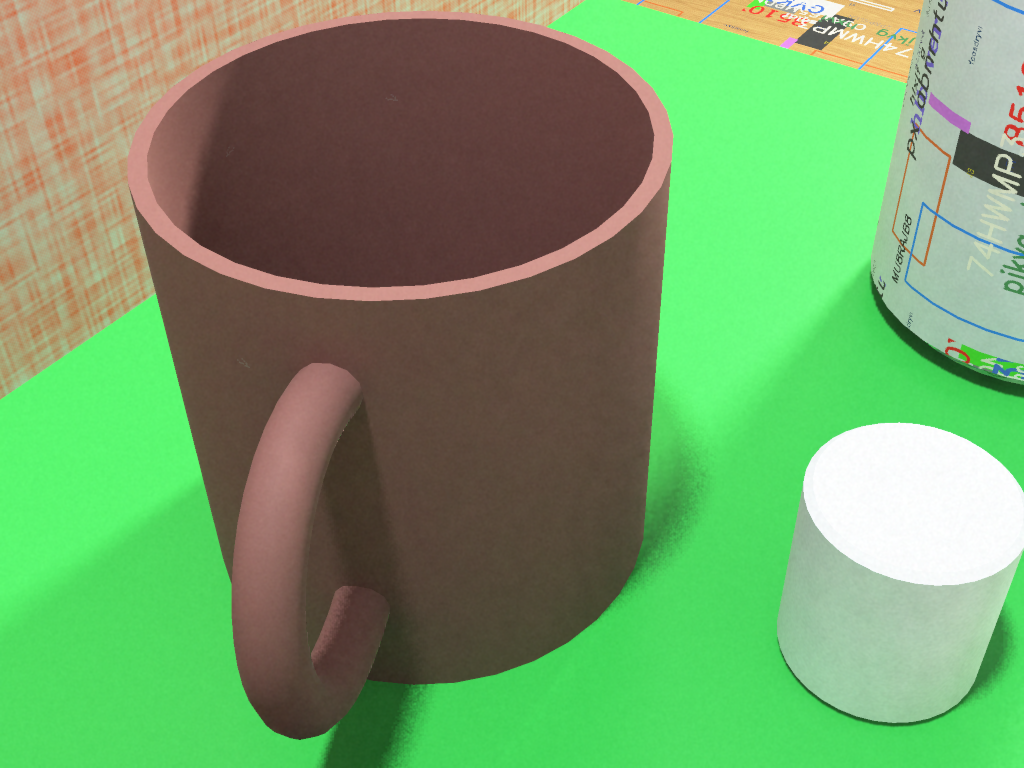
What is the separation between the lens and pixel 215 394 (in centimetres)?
20.1

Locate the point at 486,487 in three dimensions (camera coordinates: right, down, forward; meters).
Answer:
(-0.004, 0.016, 0.202)

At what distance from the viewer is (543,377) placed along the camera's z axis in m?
0.192

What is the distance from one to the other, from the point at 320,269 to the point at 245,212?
0.085 feet

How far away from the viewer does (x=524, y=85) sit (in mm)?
240

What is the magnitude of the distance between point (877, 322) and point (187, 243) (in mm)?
180

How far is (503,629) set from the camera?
0.227 meters

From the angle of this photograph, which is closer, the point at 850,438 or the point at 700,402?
the point at 850,438

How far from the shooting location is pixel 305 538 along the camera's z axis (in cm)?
17.0

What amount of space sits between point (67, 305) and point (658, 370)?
0.446 ft

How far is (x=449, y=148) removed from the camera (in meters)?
0.254

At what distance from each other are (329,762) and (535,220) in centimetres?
11.0

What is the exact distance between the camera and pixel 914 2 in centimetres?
206.9

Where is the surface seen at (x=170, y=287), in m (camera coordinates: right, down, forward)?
(-0.051, -0.014, 0.194)

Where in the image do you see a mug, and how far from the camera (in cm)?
(432, 383), 18.5 cm

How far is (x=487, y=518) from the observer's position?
0.678 feet
